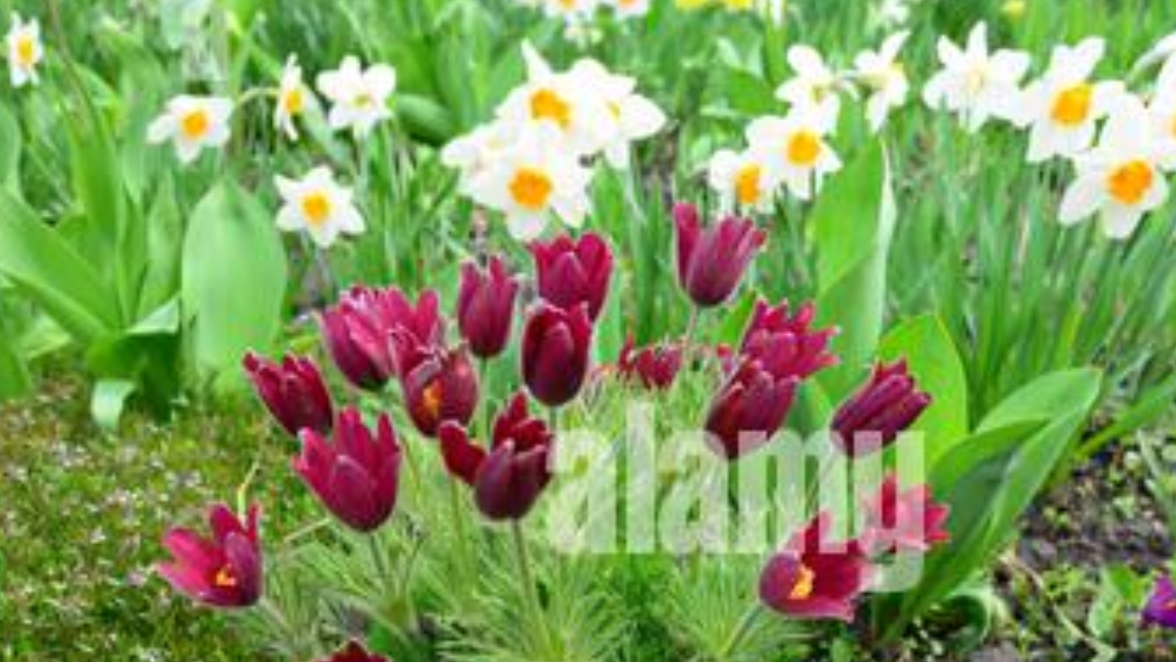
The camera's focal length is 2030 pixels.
<question>how far away is the clump of plants at (x=554, y=579) from the pasque flower cluster at (x=526, y=432)
[cm]</question>
<answer>9.7</answer>
<question>Give me the range from the camera to the pasque flower cluster. [cm]</question>
<answer>76.8</answer>
